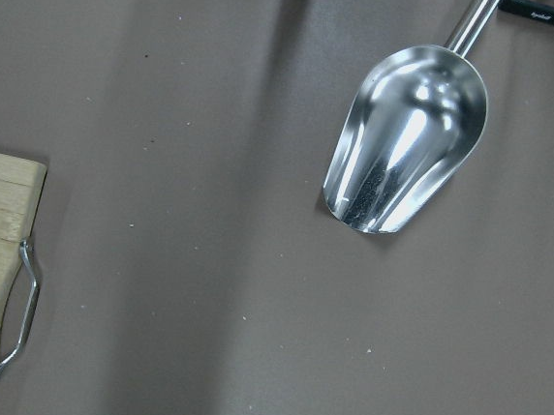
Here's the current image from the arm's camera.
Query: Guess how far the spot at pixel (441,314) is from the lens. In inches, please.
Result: 14.2
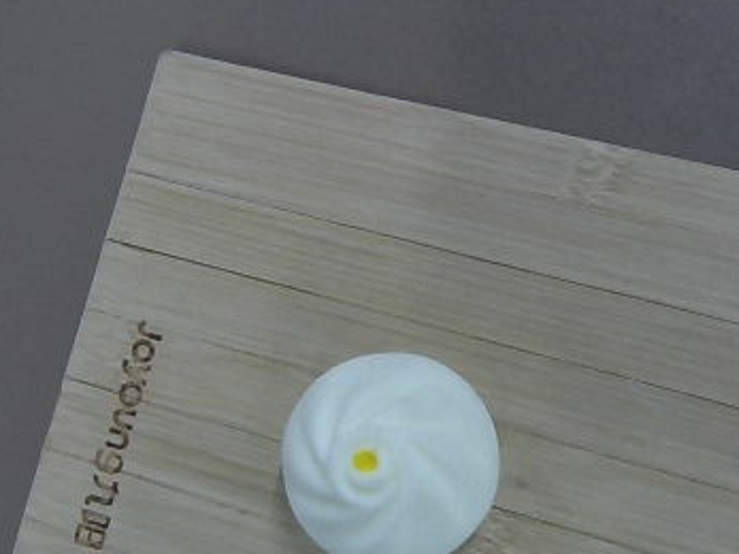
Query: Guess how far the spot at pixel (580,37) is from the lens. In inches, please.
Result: 12.0
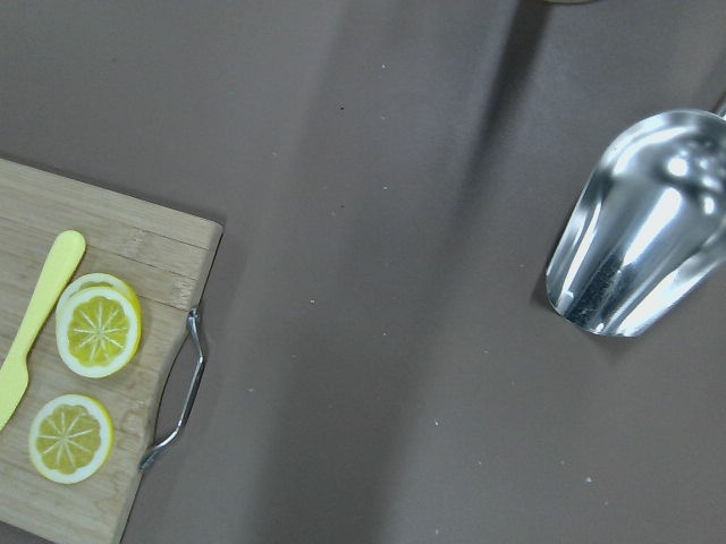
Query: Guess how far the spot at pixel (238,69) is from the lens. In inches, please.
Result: 15.6
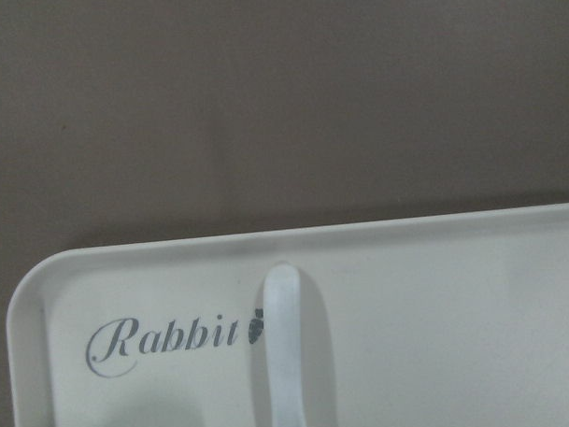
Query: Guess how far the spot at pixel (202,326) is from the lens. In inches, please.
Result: 8.2
